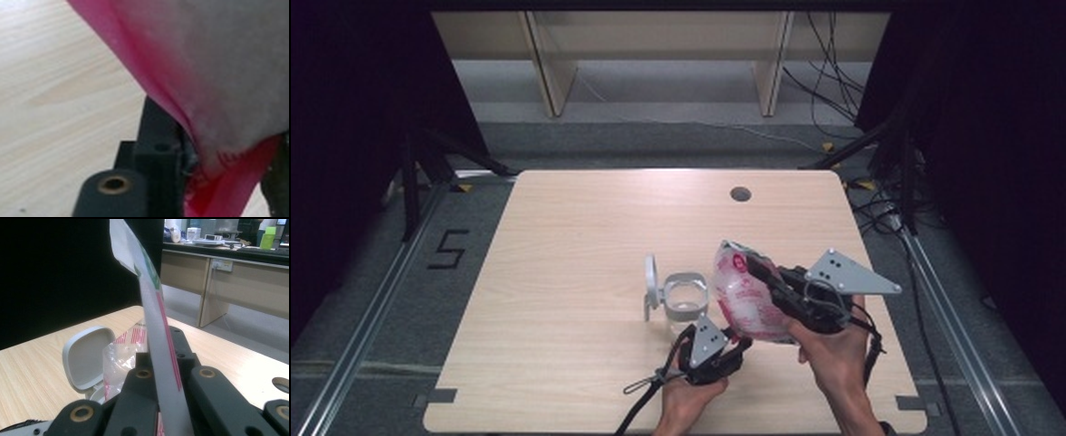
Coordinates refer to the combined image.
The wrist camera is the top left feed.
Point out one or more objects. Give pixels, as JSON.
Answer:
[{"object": "bag", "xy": [280, 4]}]

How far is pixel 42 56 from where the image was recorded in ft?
0.809

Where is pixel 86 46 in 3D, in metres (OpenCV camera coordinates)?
(-0.035, -0.038, 0.257)

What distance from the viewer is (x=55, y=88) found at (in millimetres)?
221

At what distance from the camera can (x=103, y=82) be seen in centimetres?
22.7

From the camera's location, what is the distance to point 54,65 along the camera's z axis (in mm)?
239

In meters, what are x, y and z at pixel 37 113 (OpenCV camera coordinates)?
(-0.051, 0.002, 0.205)

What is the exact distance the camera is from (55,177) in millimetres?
173

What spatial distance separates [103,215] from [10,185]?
11.7 cm

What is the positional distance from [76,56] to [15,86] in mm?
42

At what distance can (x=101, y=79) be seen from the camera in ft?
0.755

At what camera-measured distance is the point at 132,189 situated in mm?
69

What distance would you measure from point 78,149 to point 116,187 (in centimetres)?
11.7

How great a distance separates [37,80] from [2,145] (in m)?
0.050

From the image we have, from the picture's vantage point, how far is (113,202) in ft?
0.216
